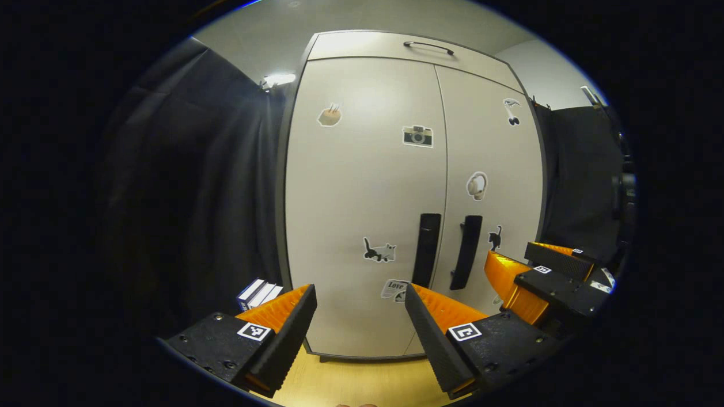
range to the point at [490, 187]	255 mm
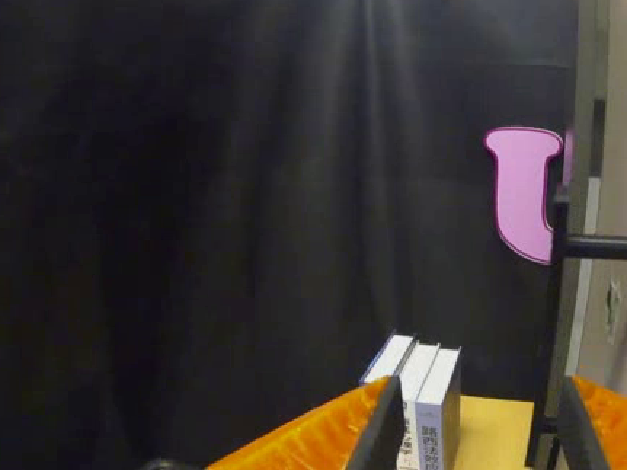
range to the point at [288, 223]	959 mm
